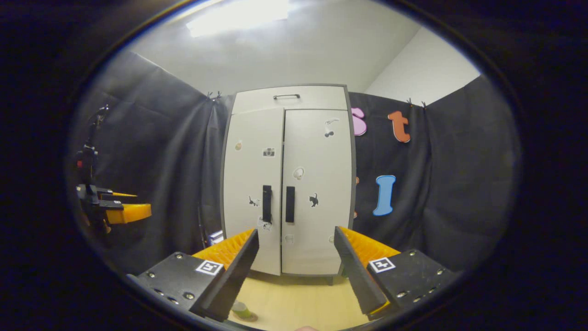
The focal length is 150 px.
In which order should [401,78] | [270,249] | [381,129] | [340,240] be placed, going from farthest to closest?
[401,78]
[381,129]
[270,249]
[340,240]

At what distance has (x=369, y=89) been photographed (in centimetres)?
204.3

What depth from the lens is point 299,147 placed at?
0.536 meters

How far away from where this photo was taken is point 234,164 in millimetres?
542

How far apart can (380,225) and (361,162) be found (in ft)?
1.701

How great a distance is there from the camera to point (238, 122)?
0.562 metres

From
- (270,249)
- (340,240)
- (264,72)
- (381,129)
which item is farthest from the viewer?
(264,72)

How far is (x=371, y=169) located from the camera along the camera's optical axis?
2.819 feet

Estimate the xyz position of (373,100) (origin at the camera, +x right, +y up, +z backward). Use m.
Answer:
(0.613, 0.597, -0.907)

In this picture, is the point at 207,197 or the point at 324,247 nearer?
the point at 324,247

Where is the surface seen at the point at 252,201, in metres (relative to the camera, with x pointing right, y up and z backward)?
(-0.155, -0.134, -0.516)

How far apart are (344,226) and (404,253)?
1.546 ft

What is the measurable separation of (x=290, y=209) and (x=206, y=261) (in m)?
0.434

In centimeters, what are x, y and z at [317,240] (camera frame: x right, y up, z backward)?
(8.6, -30.4, -49.2)

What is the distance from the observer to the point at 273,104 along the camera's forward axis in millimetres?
581

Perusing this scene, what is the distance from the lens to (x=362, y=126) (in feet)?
2.896

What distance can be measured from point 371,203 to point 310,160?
62.1 centimetres

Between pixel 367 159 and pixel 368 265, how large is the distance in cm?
91.3

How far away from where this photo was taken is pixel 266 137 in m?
0.526

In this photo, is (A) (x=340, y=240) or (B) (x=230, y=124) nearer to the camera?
(A) (x=340, y=240)

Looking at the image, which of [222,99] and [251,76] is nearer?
[222,99]

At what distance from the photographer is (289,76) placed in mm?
2002

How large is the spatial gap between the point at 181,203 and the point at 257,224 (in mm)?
637
